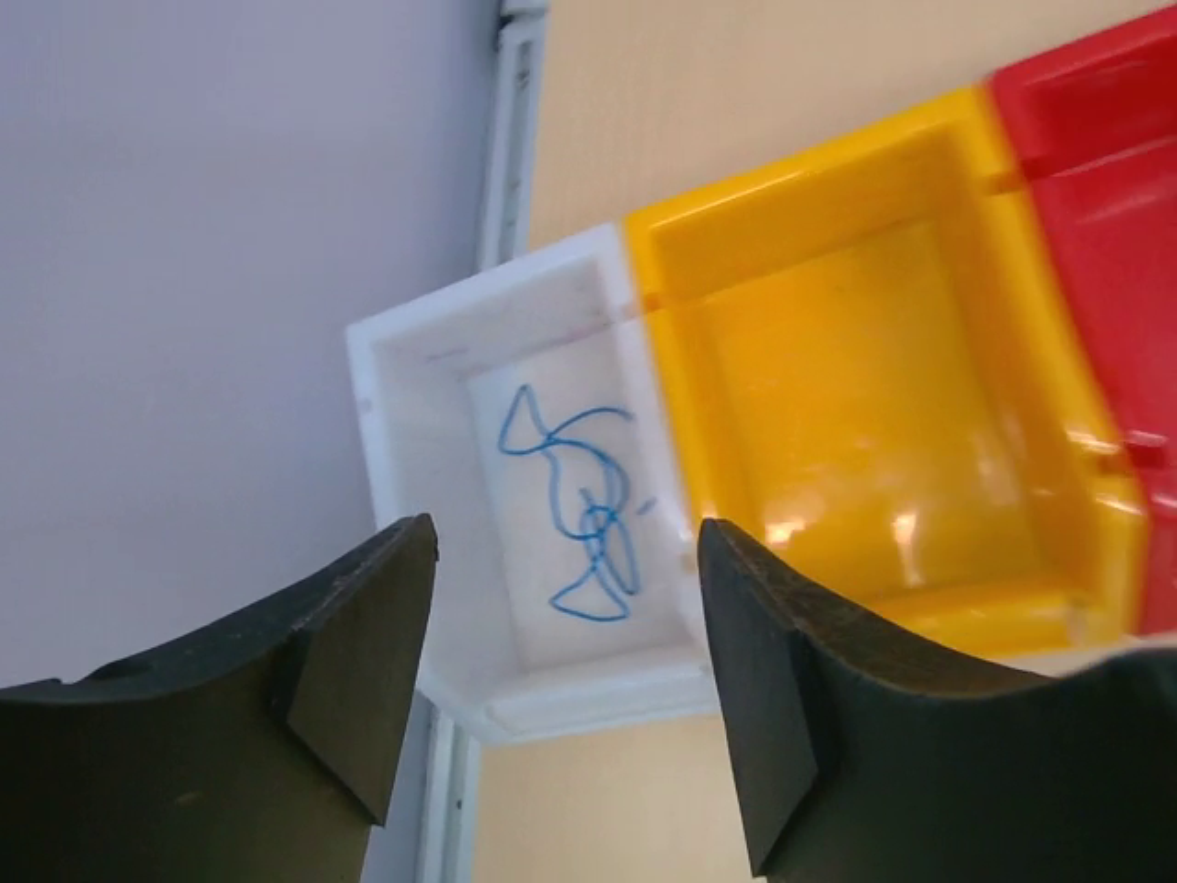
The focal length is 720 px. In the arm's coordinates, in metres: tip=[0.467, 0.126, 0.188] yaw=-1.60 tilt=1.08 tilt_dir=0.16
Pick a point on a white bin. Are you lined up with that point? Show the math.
White bin: at (558, 506)
Going straight down, the gripper lands at: (678, 543)
Gap right in the picture ≈ -0.072 m
Gap up in the picture ≈ 0.020 m
Picture right, in the arm's axes = (cos(yaw), sin(yaw)) = (cos(-1.60), sin(-1.60)) = (-0.029, -1.000)
Picture up, in the arm's axes = (-sin(yaw), cos(yaw)) = (1.000, -0.029)
Move = gap right × picture right + gap up × picture up = -0.072 × (-0.029, -1.000) + 0.020 × (1.000, -0.029) = (0.022, 0.071) m
Goal = tip + move = (0.467, 0.126) + (0.022, 0.071) = (0.489, 0.197) m
Distance to move = √(0.022² + 0.071²) = 0.074 m
Lined up (within 0.02 m)? 0.074 ≥ 0.02, so no
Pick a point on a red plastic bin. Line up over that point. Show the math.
Red plastic bin: at (1089, 109)
Going straight down, the gripper lands at: (678, 543)
Gap right in the picture ≈ 0.136 m
Gap up in the picture ≈ 0.136 m
Picture right, in the arm's axes = (cos(yaw), sin(yaw)) = (cos(-1.60), sin(-1.60)) = (-0.029, -1.000)
Picture up, in the arm's axes = (-sin(yaw), cos(yaw)) = (1.000, -0.029)
Move = gap right × picture right + gap up × picture up = 0.136 × (-0.029, -1.000) + 0.136 × (1.000, -0.029) = (0.132, -0.140) m
Goal = tip + move = (0.467, 0.126) + (0.132, -0.140) = (0.599, -0.014) m
Distance to move = √(0.132² + (-0.140)²) = 0.192 m
Lined up before the move (within 0.02 m)? 0.192 ≥ 0.02, so no
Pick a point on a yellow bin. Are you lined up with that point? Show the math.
Yellow bin: at (889, 409)
Going straight down, the gripper lands at: (678, 543)
Gap right in the picture ≈ 0.071 m
Gap up in the picture ≈ 0.052 m
Picture right, in the arm's axes = (cos(yaw), sin(yaw)) = (cos(-1.60), sin(-1.60)) = (-0.029, -1.000)
Picture up, in the arm's axes = (-sin(yaw), cos(yaw)) = (1.000, -0.029)
Move = gap right × picture right + gap up × picture up = 0.071 × (-0.029, -1.000) + 0.052 × (1.000, -0.029) = (0.050, -0.073) m
Goal = tip + move = (0.467, 0.126) + (0.050, -0.073) = (0.517, 0.053) m
Distance to move = √(0.050² + (-0.073)²) = 0.088 m
Lined up (within 0.02 m)? 0.088 ≥ 0.02, so no
